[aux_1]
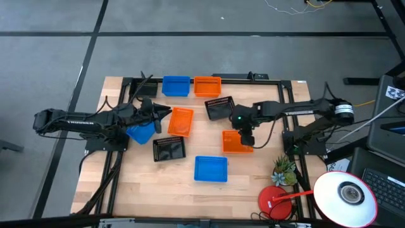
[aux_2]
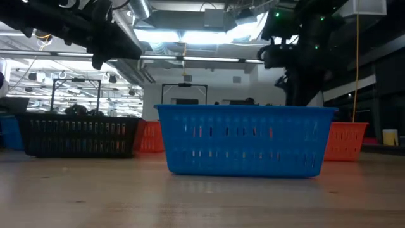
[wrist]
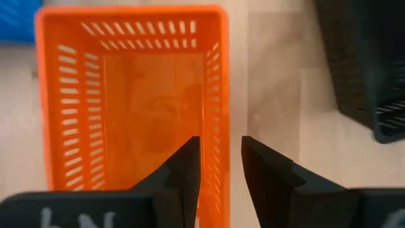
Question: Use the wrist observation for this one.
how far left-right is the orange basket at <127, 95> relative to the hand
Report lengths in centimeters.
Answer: Left: 7.5 cm

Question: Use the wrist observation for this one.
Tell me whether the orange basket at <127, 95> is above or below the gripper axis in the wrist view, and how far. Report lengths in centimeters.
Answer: Up: 0.9 cm

